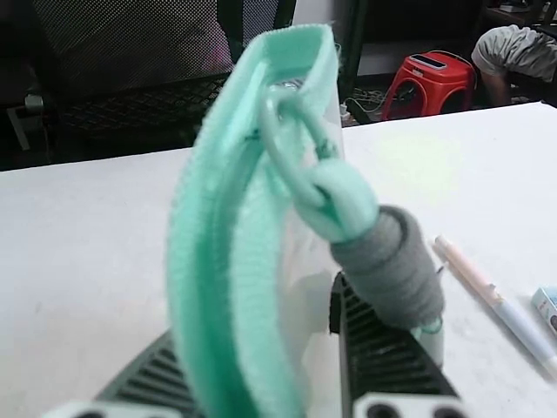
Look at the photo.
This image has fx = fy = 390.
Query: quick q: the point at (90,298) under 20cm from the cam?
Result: No
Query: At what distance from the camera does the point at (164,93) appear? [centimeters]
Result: About 67.0cm from the camera.
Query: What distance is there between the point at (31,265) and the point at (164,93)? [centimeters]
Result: I get 41.2cm.
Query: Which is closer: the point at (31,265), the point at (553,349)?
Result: The closer one is the point at (553,349).
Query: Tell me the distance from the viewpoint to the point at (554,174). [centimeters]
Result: About 47.9cm.
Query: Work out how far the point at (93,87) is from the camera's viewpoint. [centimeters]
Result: Somewhere near 63.1cm.
